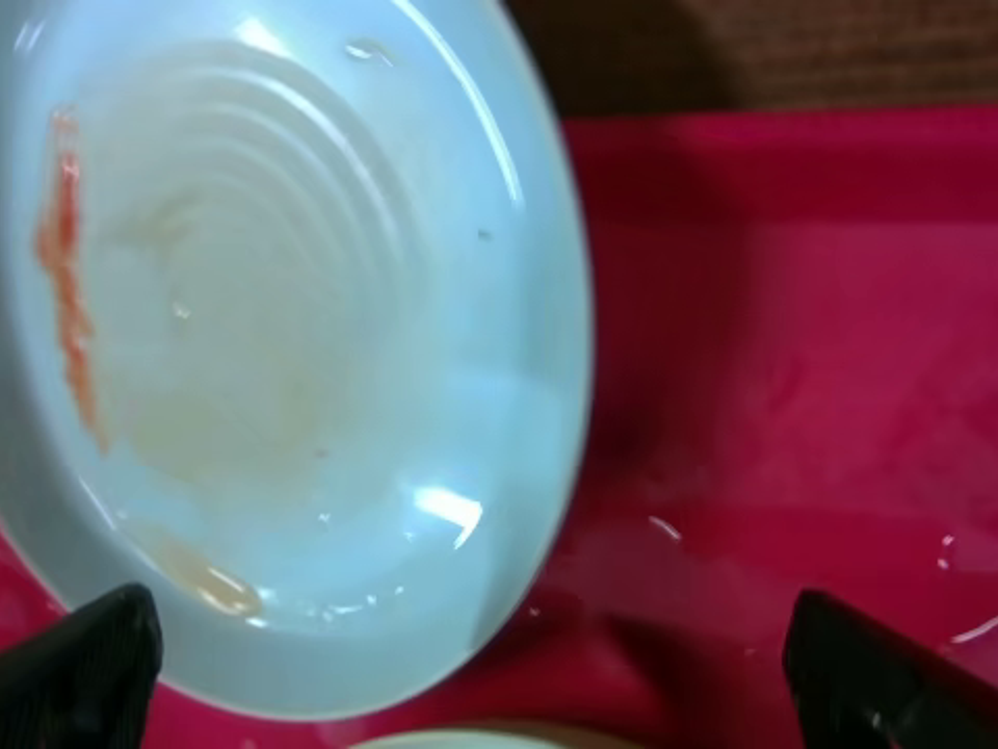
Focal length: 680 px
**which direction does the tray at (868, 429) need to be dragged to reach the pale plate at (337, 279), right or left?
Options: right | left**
left

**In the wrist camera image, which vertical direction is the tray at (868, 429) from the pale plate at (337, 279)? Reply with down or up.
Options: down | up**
down

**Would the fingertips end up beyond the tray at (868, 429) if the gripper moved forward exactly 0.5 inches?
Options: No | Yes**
No

